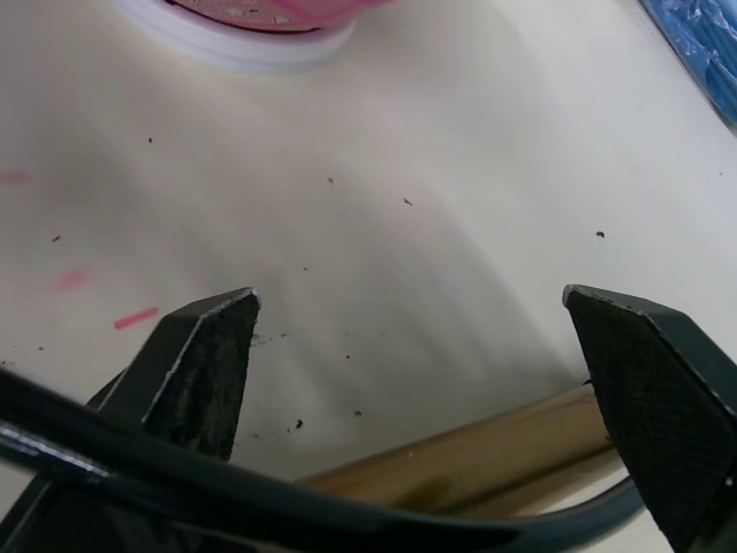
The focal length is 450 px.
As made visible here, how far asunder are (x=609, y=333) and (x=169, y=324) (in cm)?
7.8

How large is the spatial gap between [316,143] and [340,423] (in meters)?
0.112

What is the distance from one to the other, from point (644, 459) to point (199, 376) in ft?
0.241

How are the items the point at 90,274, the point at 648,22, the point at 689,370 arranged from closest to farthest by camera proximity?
the point at 689,370, the point at 90,274, the point at 648,22

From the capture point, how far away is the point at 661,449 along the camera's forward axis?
0.069 m

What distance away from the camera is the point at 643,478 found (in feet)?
0.246

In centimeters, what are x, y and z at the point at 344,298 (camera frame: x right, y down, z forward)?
(-0.8, 1.0, 15.9)

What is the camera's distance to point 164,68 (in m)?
0.174

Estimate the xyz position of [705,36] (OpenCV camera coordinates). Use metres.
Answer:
(0.302, -0.211, 0.402)

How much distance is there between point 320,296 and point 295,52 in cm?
11.4

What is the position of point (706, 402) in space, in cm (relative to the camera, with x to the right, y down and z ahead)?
(4.5, 1.8, 6.0)

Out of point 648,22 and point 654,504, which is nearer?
point 654,504

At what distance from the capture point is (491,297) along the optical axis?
0.190 meters

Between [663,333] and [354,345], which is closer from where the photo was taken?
[663,333]

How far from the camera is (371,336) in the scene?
0.157 meters

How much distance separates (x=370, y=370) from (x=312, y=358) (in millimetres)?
20

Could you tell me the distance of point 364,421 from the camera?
5.56 inches

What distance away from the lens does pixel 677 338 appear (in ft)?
0.224

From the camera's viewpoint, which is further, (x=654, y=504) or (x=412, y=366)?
(x=412, y=366)

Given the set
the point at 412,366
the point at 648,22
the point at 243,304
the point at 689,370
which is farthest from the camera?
the point at 648,22

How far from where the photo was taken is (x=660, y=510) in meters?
0.071

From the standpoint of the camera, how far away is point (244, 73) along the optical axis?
0.190 meters
